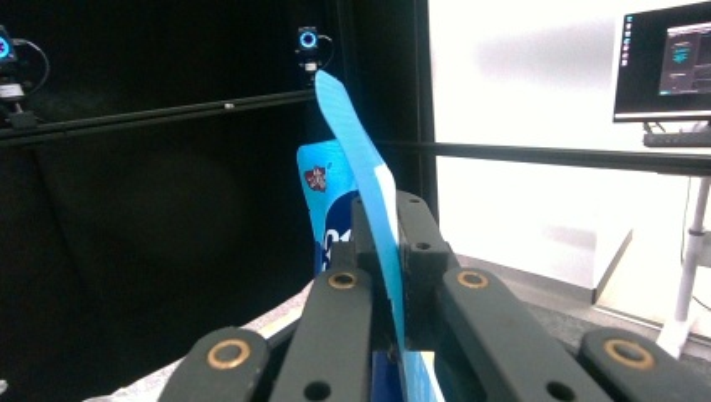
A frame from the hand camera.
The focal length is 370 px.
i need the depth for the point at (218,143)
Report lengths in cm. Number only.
125.9

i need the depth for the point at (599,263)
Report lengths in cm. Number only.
156.9

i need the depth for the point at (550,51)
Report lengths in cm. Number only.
140.5

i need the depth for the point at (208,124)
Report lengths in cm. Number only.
122.2

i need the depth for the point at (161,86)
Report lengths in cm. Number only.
112.0

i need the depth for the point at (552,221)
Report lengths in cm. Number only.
159.5

